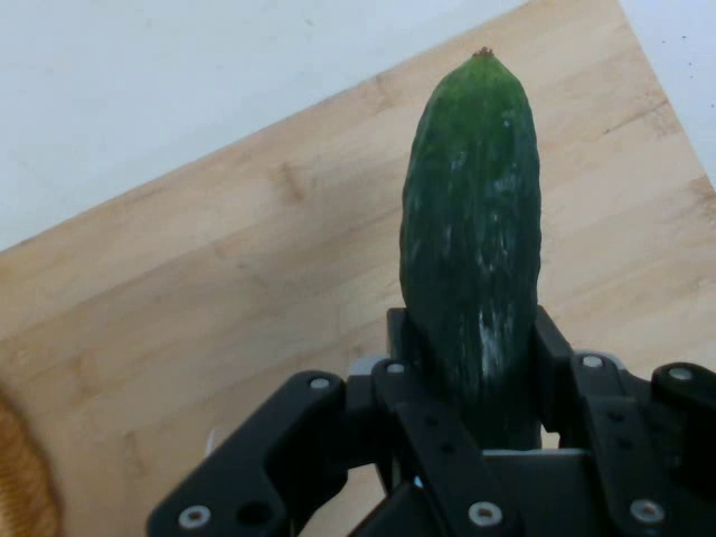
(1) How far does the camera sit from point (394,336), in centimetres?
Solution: 17.5 cm
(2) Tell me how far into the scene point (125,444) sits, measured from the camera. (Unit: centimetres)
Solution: 34.2 cm
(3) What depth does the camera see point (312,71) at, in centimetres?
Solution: 35.3 cm
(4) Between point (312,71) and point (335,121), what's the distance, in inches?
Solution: 1.3 in
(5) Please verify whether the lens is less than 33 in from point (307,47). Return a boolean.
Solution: True
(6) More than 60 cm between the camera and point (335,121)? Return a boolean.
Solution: False
